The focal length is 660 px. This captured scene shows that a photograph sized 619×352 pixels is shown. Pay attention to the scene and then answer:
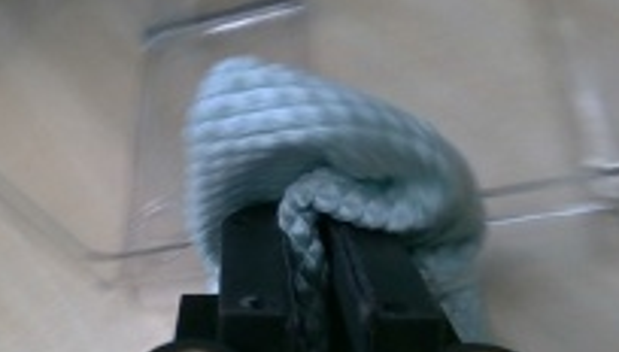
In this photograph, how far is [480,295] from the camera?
12.2cm

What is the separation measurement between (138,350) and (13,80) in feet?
0.35

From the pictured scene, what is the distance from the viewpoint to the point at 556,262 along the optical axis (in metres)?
0.13

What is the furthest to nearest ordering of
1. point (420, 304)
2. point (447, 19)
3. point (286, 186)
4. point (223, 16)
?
point (223, 16)
point (447, 19)
point (286, 186)
point (420, 304)

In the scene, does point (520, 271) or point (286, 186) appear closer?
point (286, 186)

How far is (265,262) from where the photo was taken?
8.3 centimetres

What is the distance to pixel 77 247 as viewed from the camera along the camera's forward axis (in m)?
0.16

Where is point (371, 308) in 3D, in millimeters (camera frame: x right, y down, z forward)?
(7, 15, 73)

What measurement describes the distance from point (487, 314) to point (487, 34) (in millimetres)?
74

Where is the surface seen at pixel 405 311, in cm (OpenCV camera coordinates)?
(1.0, 1.5, 7.3)

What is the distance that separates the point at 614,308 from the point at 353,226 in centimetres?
5.8

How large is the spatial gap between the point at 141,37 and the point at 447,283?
131mm

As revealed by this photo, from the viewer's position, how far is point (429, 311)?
7.3 centimetres

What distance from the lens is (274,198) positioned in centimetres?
9.8

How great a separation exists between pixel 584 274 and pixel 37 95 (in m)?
0.15

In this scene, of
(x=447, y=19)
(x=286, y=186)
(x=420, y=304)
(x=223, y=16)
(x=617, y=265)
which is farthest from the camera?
(x=223, y=16)

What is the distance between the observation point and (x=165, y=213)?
0.16 m

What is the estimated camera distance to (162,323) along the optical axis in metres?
0.14

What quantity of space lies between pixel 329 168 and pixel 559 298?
57 millimetres

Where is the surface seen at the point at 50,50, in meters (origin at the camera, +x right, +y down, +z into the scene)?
(-0.082, -0.040, 0.203)

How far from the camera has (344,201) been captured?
0.09 m

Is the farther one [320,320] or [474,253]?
[474,253]

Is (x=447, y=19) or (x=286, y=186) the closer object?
(x=286, y=186)
